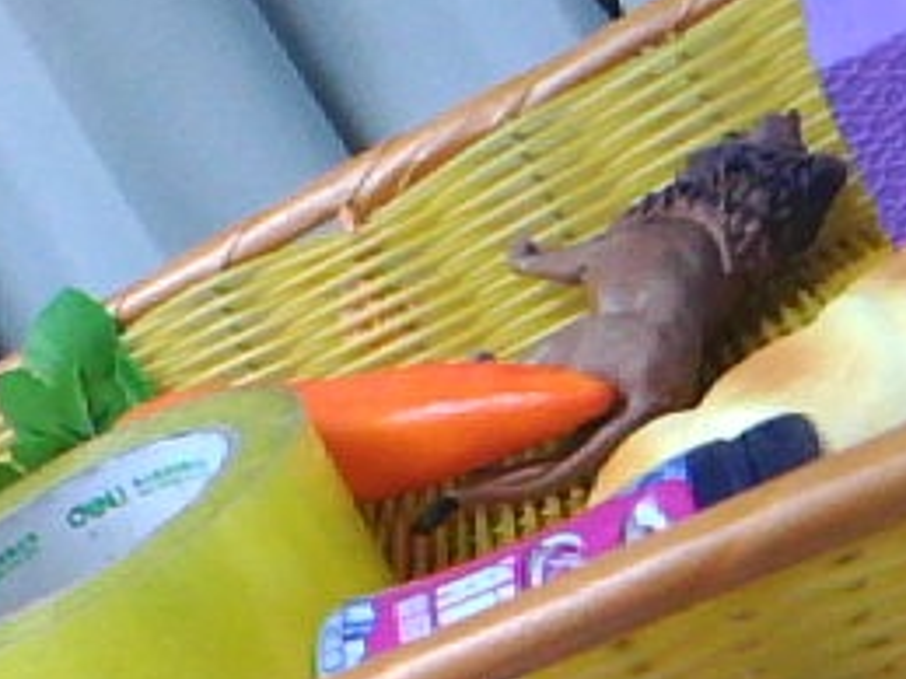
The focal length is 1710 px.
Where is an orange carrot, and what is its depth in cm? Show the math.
Location: (418, 425)
Edges: (450, 362), (466, 469)
Apparent size = sqrt((466 - 450)**2 + (469 - 362)**2) = 108 px
Real size ~ 2.4 cm
Depth = focal length * real size / apparent size = 1710 * 2.4 / 108 = 38.0 cm
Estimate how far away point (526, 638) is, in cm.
18.5
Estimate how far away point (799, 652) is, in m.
0.196
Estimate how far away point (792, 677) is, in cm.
19.9
